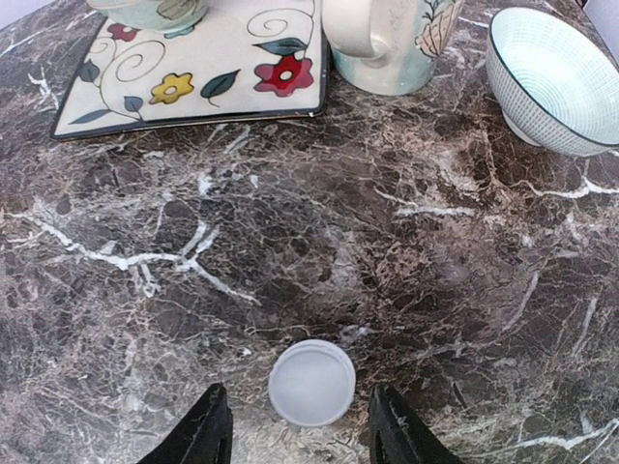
Suppose the cream mug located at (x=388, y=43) and the white cap located at (x=312, y=377) were shifted, keeping their distances from the camera, so it looked straight through both. Which would be at the back, the cream mug or the white cap located at (x=312, y=377)?
The cream mug

Which direction should the white cap located at (x=312, y=377) be pushed, toward the camera or away from the camera, so it ends up the same distance from the lens as the cream mug?
Away from the camera

Reading the photo as a north-up map, which of the cream mug or the white cap located at (x=312, y=377) would you reach first when walking in from its southern edge?
The white cap

When the gripper slides sideways to push the cream mug, which side of the gripper leads, left or right, from the camera's view?
Right

